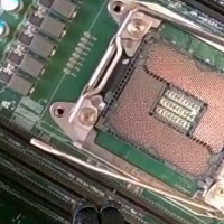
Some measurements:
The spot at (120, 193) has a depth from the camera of 21 centimetres.
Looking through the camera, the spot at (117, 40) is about 20 centimetres away.
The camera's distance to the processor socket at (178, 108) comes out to 21 centimetres.
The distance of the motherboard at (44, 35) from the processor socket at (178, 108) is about 7 centimetres.
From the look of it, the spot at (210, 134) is 21 centimetres from the camera.
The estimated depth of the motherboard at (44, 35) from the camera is 21 centimetres.
